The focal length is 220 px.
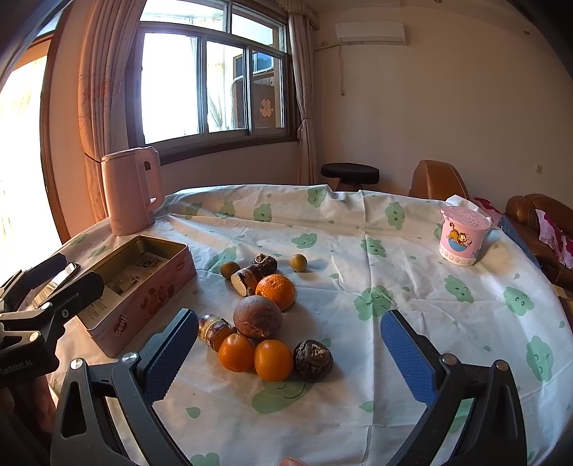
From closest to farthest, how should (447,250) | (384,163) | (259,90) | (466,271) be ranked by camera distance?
(466,271), (447,250), (259,90), (384,163)

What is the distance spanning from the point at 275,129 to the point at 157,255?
207.9 centimetres

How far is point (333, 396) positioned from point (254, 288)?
0.524 ft

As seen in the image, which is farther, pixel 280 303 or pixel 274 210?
pixel 274 210

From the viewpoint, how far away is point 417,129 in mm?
1794

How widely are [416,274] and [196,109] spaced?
169.5 cm

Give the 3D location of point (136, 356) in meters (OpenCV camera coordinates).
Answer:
(-0.059, 0.042, 0.063)

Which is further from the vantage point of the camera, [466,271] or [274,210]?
[274,210]

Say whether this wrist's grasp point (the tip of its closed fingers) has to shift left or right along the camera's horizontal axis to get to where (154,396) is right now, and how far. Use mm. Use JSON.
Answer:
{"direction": "left", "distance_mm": 51}

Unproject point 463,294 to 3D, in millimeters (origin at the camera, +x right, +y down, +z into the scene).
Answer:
(260, 70, 246)

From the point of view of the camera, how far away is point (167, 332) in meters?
0.083

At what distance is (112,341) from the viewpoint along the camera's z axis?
0.569 feet

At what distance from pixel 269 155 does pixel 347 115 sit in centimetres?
106.9

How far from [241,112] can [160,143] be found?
890 mm

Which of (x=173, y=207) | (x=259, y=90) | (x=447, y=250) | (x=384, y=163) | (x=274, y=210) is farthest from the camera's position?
(x=384, y=163)

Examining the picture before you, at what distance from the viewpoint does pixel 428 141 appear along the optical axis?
178.6cm

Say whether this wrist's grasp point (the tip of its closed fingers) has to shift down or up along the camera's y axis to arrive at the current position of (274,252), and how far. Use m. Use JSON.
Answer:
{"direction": "up", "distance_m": 0.027}

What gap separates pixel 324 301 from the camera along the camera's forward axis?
0.264 m

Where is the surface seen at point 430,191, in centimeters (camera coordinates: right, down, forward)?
(81.2, -31.6, 104.5)

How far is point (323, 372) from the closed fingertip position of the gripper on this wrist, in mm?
87

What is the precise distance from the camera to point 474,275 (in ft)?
0.913

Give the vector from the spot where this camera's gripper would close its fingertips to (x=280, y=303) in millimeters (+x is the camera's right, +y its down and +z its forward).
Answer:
(-11, 26, 110)

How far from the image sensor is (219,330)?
0.192 meters

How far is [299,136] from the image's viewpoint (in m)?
2.217

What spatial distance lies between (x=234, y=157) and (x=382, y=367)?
5.714 feet

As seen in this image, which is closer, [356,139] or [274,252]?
[274,252]

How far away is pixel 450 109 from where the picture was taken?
4.831ft
